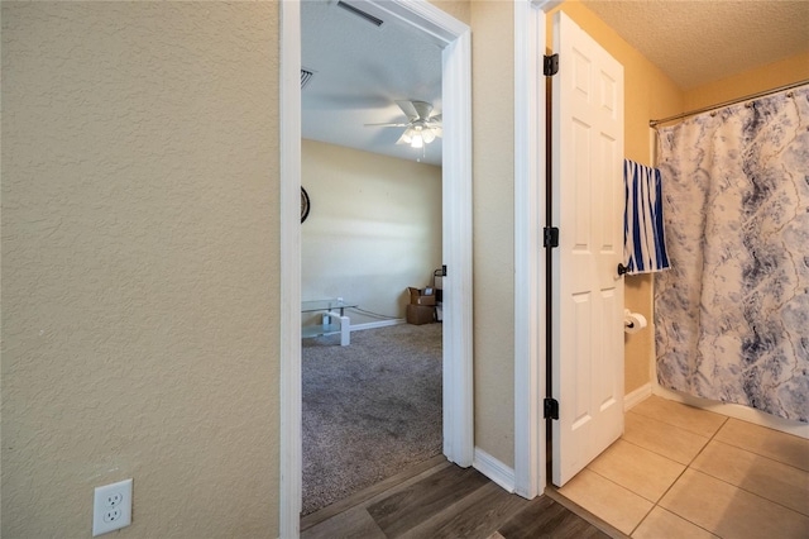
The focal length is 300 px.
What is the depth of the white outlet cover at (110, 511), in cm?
77.2
